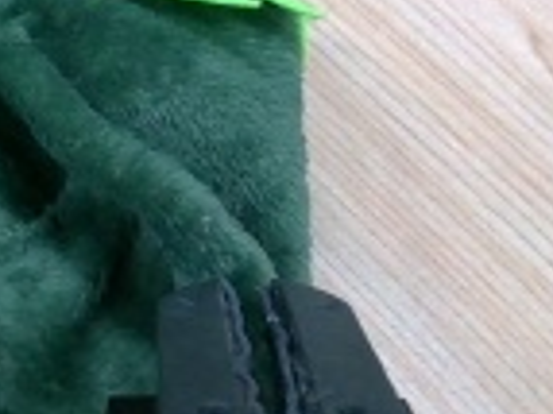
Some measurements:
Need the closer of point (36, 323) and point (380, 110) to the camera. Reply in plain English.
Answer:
Point (36, 323) is closer.
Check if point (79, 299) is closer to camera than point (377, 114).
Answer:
Yes.
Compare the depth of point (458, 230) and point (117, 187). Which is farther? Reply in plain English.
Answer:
Point (458, 230), by depth.
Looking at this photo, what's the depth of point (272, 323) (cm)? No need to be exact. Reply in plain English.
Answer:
About 9 centimeters.
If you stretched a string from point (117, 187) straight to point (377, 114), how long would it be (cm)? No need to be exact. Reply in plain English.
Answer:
The distance is about 11 centimeters.
